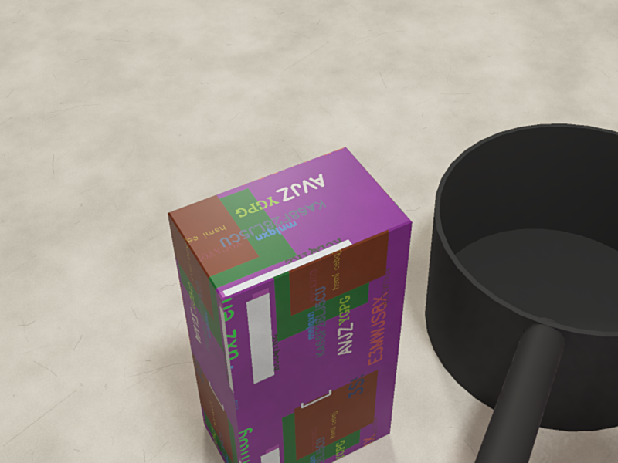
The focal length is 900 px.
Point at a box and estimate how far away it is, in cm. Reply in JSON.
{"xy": [295, 310], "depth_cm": 39.8}
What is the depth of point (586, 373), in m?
0.482
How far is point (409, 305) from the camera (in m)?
0.594
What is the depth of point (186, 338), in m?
0.576
